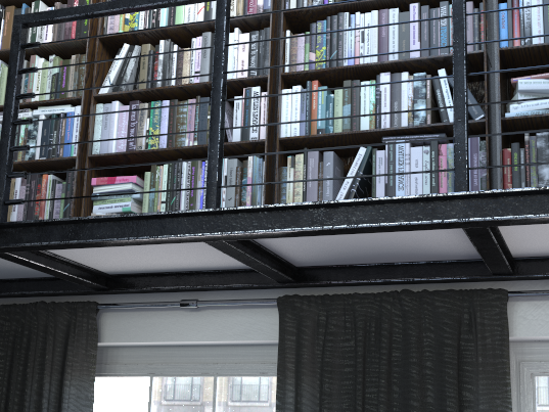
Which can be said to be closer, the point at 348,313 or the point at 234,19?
the point at 348,313

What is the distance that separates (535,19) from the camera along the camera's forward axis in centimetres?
350

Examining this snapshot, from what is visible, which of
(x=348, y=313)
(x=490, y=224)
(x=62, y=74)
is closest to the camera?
(x=490, y=224)

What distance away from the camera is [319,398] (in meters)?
3.60

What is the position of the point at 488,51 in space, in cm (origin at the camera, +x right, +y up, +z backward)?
(84, 61, -357)

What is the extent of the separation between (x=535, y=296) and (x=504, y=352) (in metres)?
0.24

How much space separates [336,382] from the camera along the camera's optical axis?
11.7 feet

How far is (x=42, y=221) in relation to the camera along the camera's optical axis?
10.6 feet

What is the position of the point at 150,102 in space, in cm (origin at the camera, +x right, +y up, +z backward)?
(-54, 45, -404)

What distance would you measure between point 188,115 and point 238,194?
1.51 ft

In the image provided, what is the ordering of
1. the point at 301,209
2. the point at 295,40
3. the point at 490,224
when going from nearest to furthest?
the point at 490,224 → the point at 301,209 → the point at 295,40

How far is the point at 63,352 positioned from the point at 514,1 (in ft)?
7.96

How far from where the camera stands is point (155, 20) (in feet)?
13.6

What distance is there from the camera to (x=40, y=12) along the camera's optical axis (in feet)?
11.5

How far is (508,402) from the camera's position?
3.35m

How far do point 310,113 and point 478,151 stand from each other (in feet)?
2.36

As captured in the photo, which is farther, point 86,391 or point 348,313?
point 86,391

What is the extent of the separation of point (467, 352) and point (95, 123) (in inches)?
75.7

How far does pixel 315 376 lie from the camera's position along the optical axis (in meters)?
3.62

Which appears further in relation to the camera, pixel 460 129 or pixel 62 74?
pixel 62 74

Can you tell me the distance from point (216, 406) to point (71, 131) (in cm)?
139

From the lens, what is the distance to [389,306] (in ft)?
11.7

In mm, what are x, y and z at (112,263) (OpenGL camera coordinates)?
(-682, -243, -3844)
